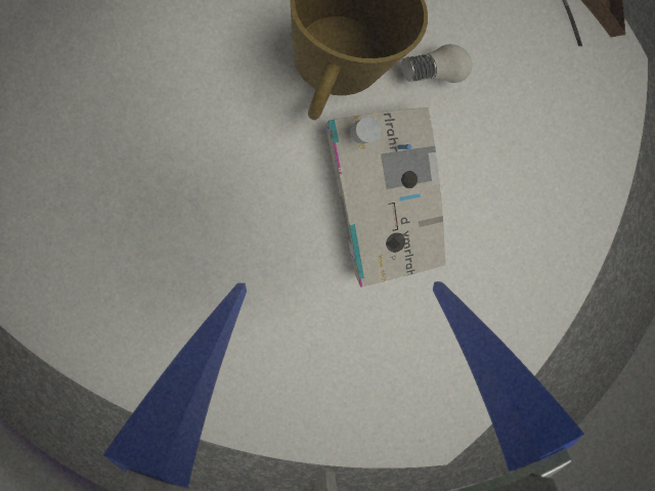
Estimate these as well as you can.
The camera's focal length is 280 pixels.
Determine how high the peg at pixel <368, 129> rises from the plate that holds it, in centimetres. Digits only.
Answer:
2.7
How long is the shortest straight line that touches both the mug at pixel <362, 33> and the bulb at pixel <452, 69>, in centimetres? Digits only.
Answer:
1.3
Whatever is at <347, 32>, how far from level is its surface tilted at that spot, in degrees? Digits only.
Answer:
0
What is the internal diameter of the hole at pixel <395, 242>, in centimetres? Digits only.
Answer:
2.0
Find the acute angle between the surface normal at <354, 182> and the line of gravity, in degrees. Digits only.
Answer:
0
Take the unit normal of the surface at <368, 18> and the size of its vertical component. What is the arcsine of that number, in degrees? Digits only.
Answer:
0
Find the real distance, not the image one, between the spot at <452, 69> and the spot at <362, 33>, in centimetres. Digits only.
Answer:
9.4
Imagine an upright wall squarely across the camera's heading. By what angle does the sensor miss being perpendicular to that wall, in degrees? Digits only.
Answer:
20
